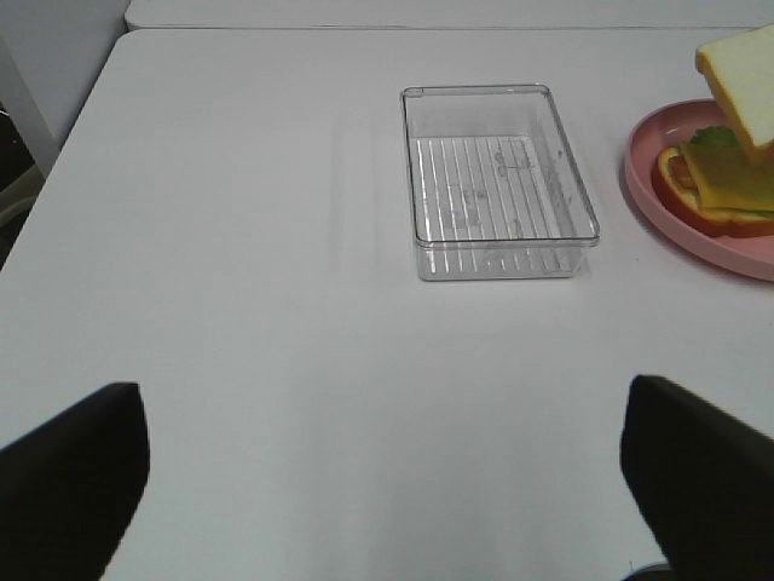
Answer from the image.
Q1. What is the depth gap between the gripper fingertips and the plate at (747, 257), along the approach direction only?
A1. around 0.308 meters

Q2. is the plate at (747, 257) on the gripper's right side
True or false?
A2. true

